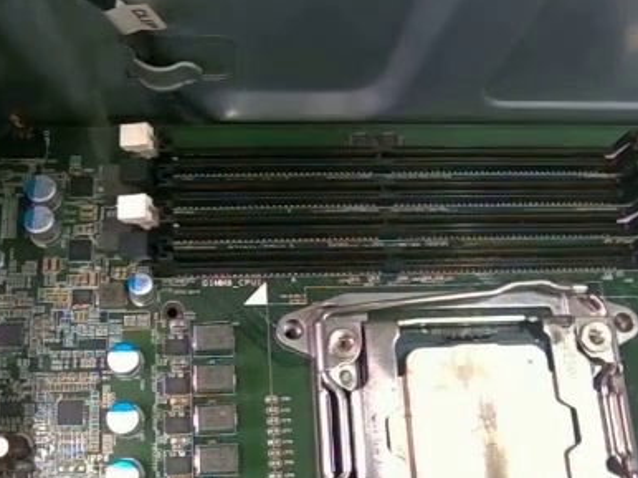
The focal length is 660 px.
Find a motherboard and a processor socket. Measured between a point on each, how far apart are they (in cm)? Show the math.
Motherboard: at (164, 331), depth ~ 17.8 cm
Processor socket: at (480, 458), depth ~ 16.6 cm
Difference in the image plane ~ 8.8 cm
Depth difference = 17.8 - 16.6 = 1.2 cm
Distance = sqrt(difference in the image plane**2 + depth difference**2) = sqrt(8.8**2 + 1.2**2) = 8.9 cm
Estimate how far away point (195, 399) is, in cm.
17.2
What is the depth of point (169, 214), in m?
0.17
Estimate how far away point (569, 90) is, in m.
0.19
